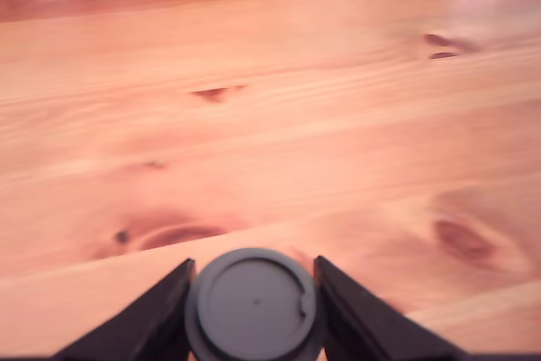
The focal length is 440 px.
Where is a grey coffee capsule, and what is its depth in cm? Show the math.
Position in the image: (256, 312)
Opposite edges: (188, 339), (316, 305)
Size in pixels = sqrt((316 - 188)**2 + (339 - 305)**2) = 132 px
Actual size ~ 3.0 cm
Depth = focal length * actual size / size in pixels = 440 * 3.0 / 132 = 10.0 cm
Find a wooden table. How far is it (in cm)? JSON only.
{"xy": [242, 103], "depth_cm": 25.0}
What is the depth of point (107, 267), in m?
0.170
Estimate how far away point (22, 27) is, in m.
0.291
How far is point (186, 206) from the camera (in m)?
0.195
